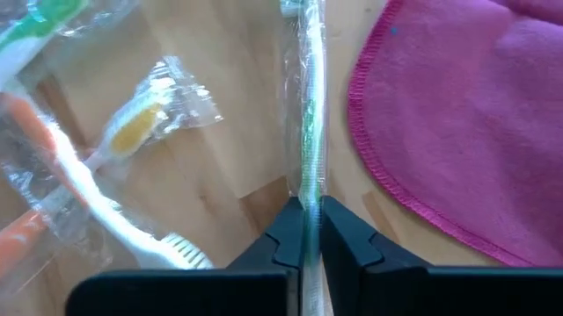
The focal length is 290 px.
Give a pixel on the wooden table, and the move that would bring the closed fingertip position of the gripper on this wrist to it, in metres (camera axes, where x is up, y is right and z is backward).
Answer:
(230, 150), offset (0.021, -0.033, -0.004)

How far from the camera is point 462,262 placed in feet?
0.364

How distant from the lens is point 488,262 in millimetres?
111

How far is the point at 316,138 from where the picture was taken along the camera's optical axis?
10.2 centimetres

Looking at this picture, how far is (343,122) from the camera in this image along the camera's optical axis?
0.115 meters

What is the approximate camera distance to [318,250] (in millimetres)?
91

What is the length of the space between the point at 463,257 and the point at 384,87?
74mm

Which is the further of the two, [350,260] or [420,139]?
[420,139]

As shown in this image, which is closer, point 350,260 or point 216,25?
point 350,260

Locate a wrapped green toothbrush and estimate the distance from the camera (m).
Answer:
(309, 123), 0.103 m

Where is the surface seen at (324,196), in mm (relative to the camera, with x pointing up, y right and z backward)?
(-15, 14, -109)

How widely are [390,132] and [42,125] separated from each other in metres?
0.132

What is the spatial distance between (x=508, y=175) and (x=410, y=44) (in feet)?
0.212

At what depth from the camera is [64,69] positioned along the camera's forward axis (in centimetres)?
11.4

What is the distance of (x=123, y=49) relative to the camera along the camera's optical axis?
0.373 ft

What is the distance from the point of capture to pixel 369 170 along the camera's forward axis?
4.46 inches

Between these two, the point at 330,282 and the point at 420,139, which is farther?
the point at 420,139

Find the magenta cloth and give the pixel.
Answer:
(476, 123)

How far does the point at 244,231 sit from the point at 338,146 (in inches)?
1.96

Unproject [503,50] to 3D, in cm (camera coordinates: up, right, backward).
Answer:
(4.3, 8.7, -11.4)
